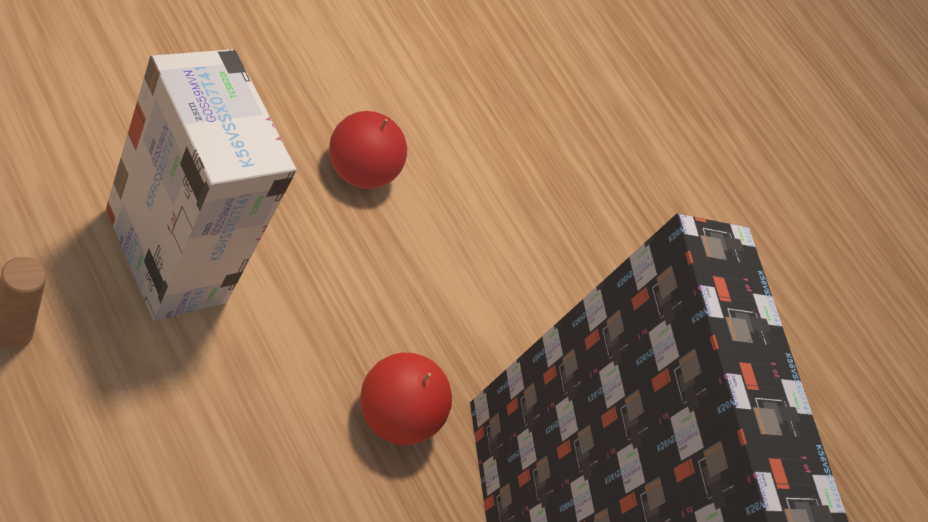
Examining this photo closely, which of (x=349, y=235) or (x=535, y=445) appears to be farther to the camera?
(x=349, y=235)

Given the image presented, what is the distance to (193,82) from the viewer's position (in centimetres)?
57.7

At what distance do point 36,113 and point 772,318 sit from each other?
54.5cm

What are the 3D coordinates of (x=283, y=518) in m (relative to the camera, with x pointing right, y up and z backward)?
(-0.120, -0.172, -0.635)

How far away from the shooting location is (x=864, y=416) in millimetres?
959

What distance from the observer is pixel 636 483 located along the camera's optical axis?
0.551 metres

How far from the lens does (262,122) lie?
584 mm

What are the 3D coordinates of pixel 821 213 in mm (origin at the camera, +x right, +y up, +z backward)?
(421, 56, -1117)

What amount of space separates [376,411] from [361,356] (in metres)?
0.075

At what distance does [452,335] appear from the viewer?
30.69 inches

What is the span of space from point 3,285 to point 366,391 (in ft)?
0.802

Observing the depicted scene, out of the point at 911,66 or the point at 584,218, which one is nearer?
the point at 584,218

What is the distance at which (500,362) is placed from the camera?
787 millimetres

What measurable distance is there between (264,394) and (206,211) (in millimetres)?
165

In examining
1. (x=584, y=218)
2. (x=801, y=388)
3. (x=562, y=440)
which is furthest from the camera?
(x=584, y=218)

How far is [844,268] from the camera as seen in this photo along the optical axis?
3.542 feet

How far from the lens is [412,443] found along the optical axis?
2.225 ft
